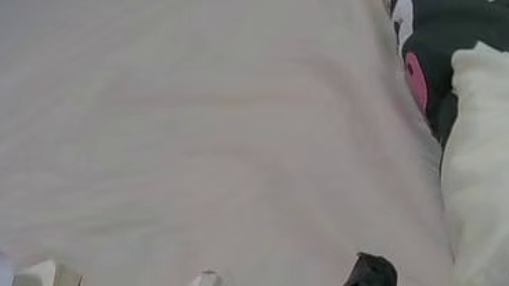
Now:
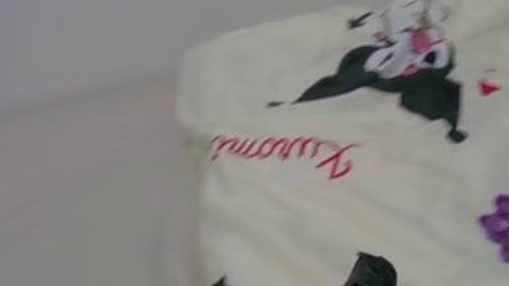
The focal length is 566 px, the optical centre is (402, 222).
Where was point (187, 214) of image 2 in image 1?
out of view
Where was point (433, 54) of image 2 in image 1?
out of view
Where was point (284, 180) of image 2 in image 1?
out of view
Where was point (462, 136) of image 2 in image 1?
out of view
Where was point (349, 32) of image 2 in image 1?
out of view
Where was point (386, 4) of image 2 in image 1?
out of view
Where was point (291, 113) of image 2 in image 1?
out of view
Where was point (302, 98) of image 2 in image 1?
out of view
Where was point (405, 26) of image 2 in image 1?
out of view
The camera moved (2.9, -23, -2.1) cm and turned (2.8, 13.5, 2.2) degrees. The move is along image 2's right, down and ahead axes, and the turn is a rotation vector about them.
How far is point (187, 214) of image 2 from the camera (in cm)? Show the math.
Same point in image 1: out of view, so can't triangulate
Depth ≈ 57.8 cm
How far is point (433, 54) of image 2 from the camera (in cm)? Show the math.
Same point in image 1: out of view, so can't triangulate
Depth ≈ 65.0 cm
